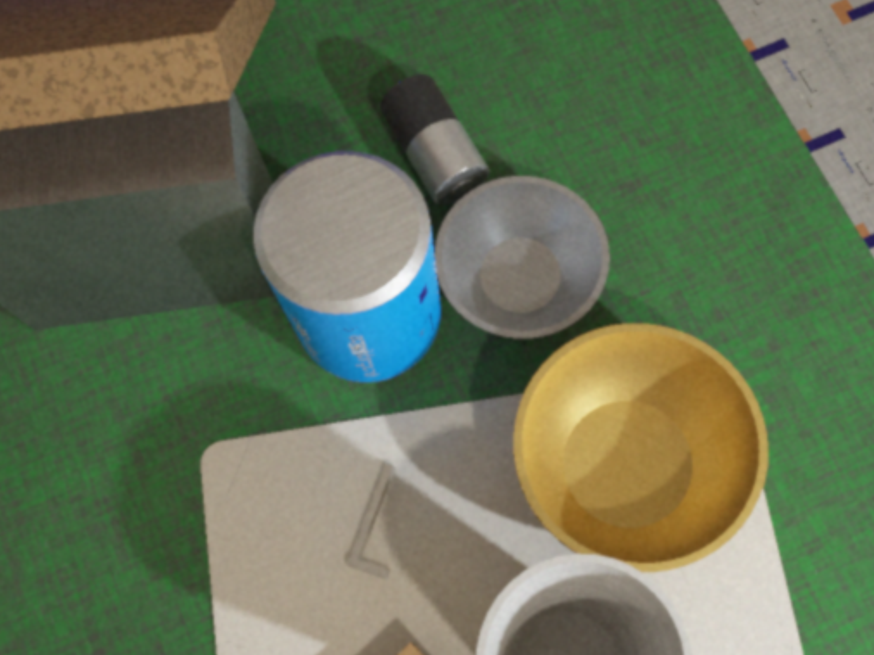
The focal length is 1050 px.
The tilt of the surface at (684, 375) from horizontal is 62°.
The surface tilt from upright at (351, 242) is 90°.
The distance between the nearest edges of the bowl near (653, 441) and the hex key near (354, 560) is 2.6 in.
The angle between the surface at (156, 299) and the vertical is 0°.
